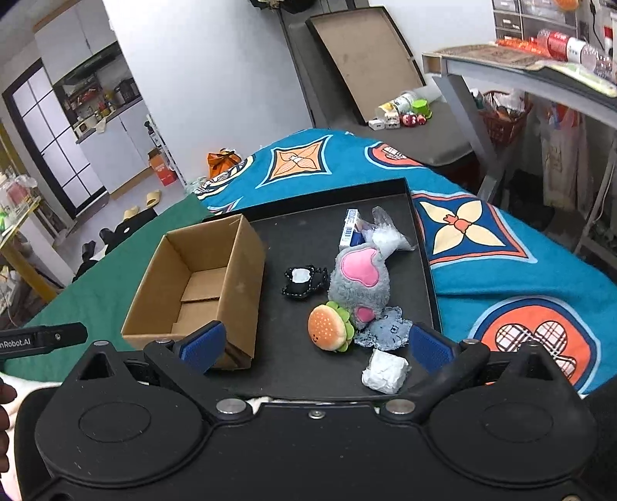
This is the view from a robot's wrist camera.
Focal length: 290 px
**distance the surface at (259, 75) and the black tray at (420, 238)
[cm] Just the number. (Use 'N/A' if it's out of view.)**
161.0

